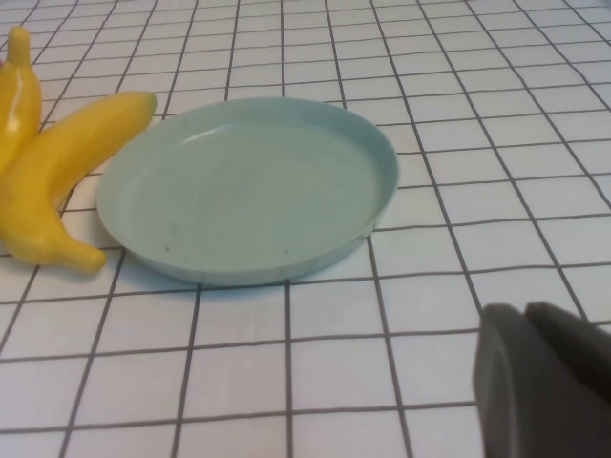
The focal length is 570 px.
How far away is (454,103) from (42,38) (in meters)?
0.396

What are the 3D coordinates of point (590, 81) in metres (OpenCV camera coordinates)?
(0.241, -0.127, 0.477)

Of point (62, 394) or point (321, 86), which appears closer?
point (62, 394)

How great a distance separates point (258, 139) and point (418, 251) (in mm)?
153

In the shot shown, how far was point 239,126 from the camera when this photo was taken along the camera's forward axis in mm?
428

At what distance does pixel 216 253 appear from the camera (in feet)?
1.071

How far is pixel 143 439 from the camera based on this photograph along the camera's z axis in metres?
0.244

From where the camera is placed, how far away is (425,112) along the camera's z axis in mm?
447

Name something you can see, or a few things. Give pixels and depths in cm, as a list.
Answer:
- banana (57, 181): 35.0 cm

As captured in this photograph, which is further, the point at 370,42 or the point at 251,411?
the point at 370,42

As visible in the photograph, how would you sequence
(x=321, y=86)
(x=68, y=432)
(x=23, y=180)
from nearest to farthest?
(x=68, y=432), (x=23, y=180), (x=321, y=86)

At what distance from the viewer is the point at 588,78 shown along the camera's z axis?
482 mm

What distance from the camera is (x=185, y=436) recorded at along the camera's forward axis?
0.803 ft

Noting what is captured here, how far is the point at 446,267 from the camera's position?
318mm

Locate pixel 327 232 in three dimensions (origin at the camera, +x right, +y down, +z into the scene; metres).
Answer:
(0.018, -0.002, 0.338)

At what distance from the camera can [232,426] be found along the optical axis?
0.814 ft

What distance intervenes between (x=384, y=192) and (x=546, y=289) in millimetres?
108

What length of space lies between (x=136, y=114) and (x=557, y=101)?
0.320 metres
